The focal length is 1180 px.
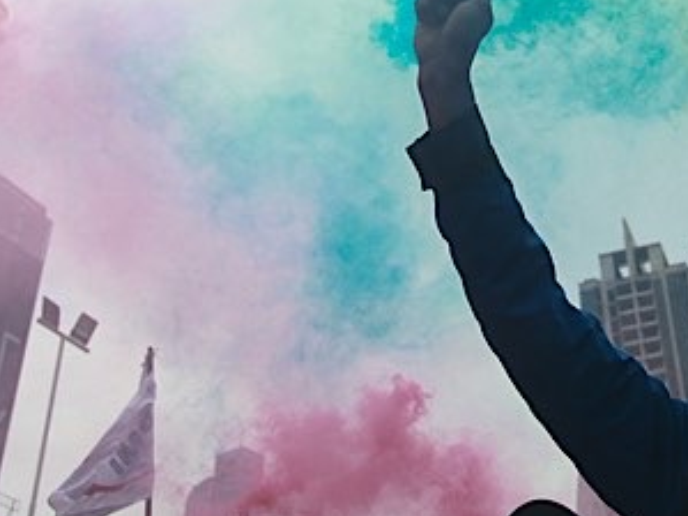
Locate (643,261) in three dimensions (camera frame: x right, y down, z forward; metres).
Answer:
(7.06, 0.08, 27.13)

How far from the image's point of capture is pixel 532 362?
200cm

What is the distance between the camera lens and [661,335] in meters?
25.6

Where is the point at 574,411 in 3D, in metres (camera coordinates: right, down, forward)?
(0.39, 0.26, 1.98)

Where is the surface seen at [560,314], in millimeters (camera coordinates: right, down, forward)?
(378, 97, 2021)

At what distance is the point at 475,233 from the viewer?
6.71 ft

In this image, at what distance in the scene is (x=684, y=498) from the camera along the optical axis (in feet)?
6.28

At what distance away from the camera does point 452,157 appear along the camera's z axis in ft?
6.88

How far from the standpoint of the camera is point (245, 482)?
1046cm

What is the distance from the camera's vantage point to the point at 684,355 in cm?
3945

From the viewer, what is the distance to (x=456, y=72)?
2.17 meters

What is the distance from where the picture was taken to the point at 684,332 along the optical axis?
35305 mm
